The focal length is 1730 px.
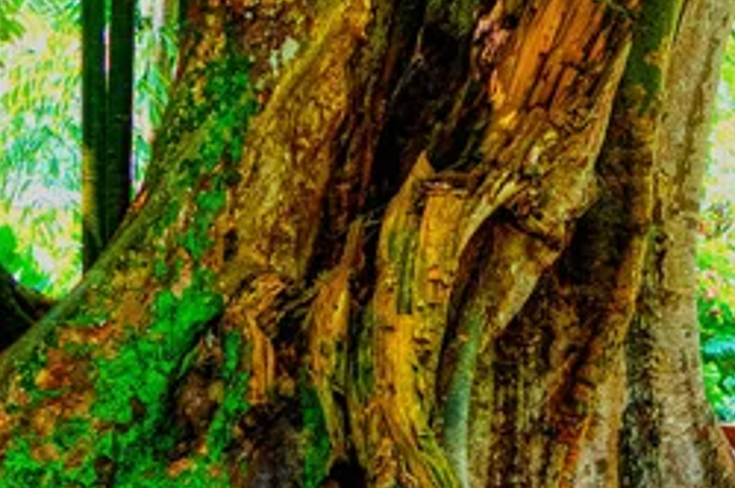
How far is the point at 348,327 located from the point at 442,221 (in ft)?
1.17

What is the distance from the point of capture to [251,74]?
13.3ft

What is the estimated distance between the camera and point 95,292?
387 centimetres

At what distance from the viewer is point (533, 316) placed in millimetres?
5145

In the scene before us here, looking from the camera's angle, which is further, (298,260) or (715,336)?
(715,336)

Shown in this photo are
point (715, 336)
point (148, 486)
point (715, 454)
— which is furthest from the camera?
point (715, 336)

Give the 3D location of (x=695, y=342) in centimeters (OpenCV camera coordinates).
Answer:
(109, 33, 575)

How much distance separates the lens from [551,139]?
14.3 feet

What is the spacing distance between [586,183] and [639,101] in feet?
2.21

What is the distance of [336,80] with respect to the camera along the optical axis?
13.6ft

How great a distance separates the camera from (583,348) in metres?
5.15

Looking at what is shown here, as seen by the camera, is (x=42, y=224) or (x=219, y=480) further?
(x=42, y=224)

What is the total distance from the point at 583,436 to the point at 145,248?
71.9 inches

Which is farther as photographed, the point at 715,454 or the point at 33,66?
the point at 33,66

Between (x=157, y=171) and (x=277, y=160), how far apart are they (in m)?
0.28

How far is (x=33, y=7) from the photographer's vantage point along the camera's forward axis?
1248 centimetres

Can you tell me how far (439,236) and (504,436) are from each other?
3.98 feet

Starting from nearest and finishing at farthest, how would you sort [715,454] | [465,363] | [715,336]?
[465,363] < [715,454] < [715,336]

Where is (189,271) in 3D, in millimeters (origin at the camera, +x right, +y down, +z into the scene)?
(-399, 62, 3890)

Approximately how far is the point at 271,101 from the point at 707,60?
2.11 m

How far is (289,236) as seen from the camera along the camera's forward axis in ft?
13.3

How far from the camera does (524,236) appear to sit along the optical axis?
4539 mm

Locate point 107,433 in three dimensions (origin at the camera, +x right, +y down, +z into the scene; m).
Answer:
(-0.55, 0.40, 3.71)
